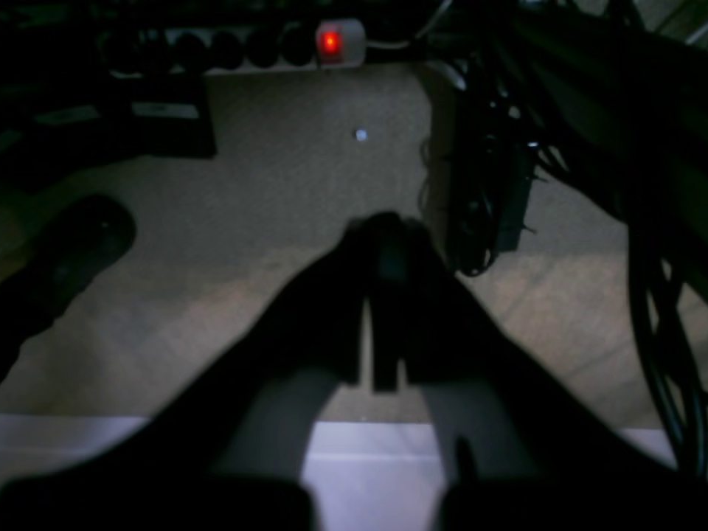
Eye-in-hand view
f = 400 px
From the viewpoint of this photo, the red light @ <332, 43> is 18 in away.
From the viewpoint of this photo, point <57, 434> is 44 in away.
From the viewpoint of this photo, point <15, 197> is 29 in away.
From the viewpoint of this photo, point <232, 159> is 27 in away.
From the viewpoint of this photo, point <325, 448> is 44 in away.
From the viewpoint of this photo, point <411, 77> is 23 in away.
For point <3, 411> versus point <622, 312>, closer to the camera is point <622, 312>.
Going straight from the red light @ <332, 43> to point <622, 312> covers 32 in.
